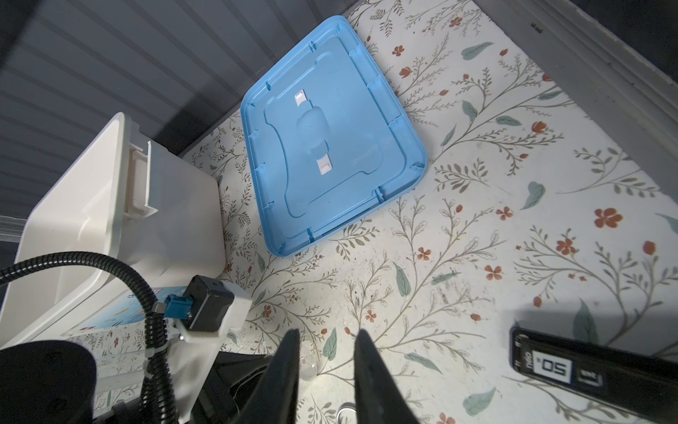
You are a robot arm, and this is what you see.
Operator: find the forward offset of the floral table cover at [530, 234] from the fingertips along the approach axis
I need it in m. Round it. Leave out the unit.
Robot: 0.12
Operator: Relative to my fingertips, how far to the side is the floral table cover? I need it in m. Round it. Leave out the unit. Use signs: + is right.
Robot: 0.19
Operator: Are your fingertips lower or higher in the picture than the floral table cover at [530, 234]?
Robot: lower
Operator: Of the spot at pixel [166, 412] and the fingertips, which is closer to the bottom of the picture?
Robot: the spot at pixel [166, 412]
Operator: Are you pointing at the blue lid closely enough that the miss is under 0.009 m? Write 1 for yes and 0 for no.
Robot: 0
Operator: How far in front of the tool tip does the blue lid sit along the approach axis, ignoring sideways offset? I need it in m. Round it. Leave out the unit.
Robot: 0.27
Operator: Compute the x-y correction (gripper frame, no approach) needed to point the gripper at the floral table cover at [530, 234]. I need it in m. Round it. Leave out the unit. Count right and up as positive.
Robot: [0.19, -0.03]
